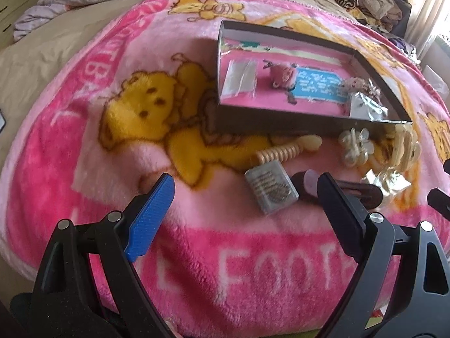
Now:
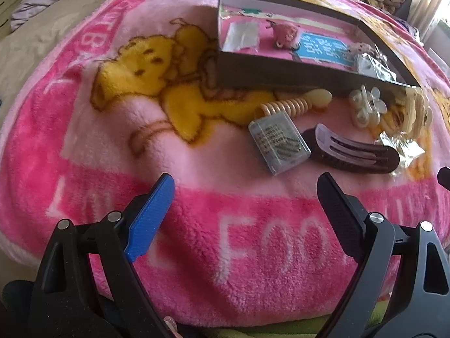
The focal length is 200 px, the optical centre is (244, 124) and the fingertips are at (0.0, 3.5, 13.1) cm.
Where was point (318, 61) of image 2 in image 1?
[312, 101]
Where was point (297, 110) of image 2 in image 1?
[289, 155]
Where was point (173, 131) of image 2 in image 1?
[178, 177]
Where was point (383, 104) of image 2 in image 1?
[371, 144]
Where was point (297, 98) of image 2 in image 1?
[290, 143]
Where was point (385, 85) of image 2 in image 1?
[375, 123]
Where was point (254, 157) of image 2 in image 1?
[249, 199]
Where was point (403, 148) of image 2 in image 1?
[388, 184]
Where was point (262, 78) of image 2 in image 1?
[258, 125]
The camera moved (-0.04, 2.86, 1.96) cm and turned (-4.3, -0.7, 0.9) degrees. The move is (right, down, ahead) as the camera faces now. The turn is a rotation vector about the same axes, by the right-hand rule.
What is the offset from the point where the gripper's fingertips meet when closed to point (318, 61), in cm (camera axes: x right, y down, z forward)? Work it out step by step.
Match in image 1: (312, 101)
Lens distortion: too large to triangulate
Depth by eye: about 24.3 cm
Right of the camera: about 9.7 cm
Down from the camera: about -8.2 cm
Offset = (right, down, depth) - fingertips = (9.7, -8.2, 24.3) - (0.0, 3.5, 13.1) = (9.7, -11.7, 11.2) cm
Between the fingers? no
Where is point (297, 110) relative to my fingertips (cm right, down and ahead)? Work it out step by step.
Match in image 1: (289, 155)
Lens distortion: small
With the camera's turn undone = (289, 155) rotated by (4.3, 0.7, -0.9) degrees = (292, 139)
Parallax in y = 139 - 110 = 29 px
Pixels from centre = 139 - 124 = 15 px
Depth = (focal length * move down - pixels from centre * move ahead) / parallax = (200 * 2.86 - 15 * 1.96) / 29 = (572 - 29.4) / 29 = 542.6 / 29 = 18.7 cm
Right of the camera = (x - centre x) * depth / focal length = (297 - 244) * 18.7 / 200 = 5.0 cm
Down from the camera = (y - centre y) * depth / focal length = (110 - 124) * 18.7 / 200 = -1.3 cm
Offset = (right, down, depth) - fingertips = (5.0, -1.3, 18.7) - (0.0, 3.5, 13.1) = (5.0, -4.8, 5.6) cm
Between the fingers? no
